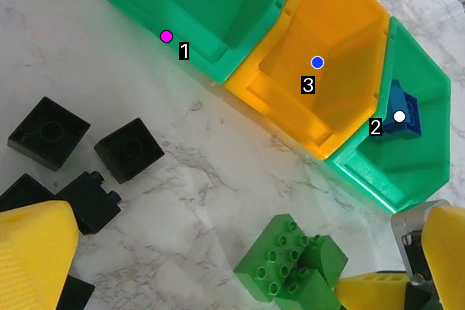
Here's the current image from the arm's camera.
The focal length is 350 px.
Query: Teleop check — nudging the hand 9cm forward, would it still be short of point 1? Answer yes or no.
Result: Yes
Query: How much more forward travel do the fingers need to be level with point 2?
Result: 23.9cm
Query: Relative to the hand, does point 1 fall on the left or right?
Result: Left
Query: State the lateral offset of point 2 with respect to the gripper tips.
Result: 15.0cm right
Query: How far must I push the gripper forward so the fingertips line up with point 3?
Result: 31.4cm
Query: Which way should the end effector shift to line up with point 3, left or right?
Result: Right
